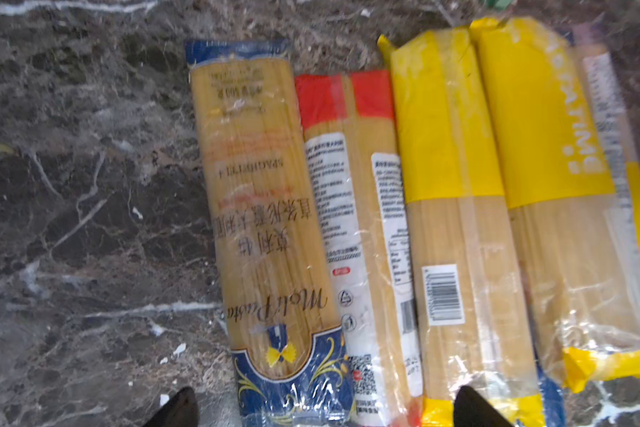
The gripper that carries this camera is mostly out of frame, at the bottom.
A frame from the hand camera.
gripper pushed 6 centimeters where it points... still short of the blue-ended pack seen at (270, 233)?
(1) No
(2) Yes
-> (2)
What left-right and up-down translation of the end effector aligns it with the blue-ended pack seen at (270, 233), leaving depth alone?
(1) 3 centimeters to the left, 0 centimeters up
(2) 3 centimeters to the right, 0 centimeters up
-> (1)
